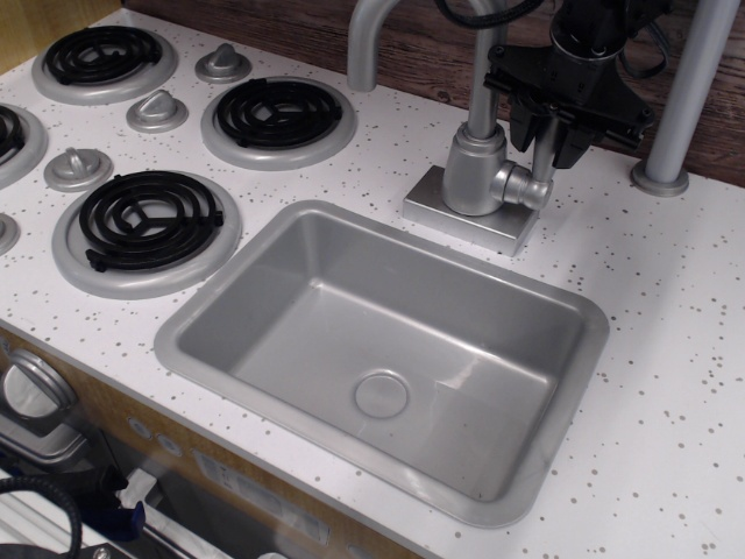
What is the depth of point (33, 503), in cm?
27.6
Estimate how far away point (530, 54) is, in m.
0.42
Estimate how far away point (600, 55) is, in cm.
36.6
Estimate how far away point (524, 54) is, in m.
0.43
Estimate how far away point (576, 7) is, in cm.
35.7
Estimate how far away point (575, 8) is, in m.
0.36
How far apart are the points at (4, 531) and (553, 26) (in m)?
0.35
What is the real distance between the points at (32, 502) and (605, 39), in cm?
34.0
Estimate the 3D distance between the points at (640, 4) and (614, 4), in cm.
1.2
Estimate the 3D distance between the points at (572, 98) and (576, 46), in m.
0.04
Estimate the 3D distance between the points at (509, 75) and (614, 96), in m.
0.07
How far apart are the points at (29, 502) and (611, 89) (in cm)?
36.3
